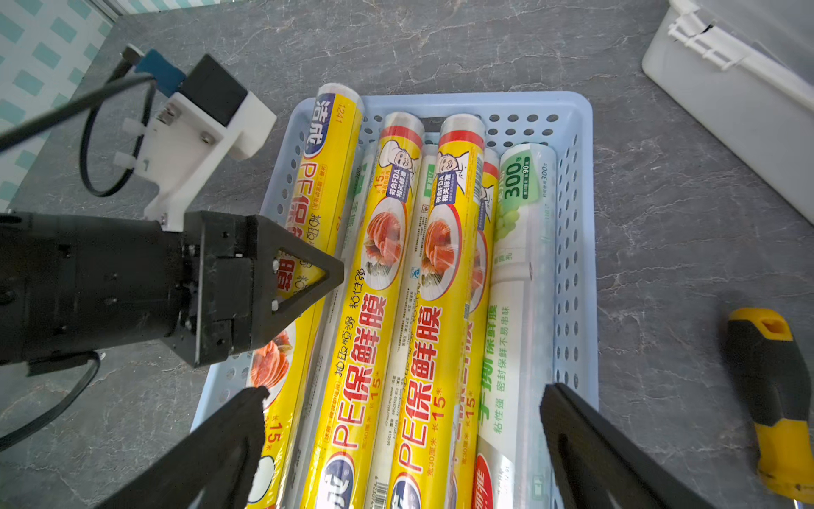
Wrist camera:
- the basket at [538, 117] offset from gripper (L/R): Right: 11.2 cm
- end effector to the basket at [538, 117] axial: 19.3 cm
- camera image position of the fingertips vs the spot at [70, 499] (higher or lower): Higher
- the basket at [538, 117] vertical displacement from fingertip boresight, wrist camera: Up: 7.2 cm
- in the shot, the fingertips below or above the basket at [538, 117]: Below
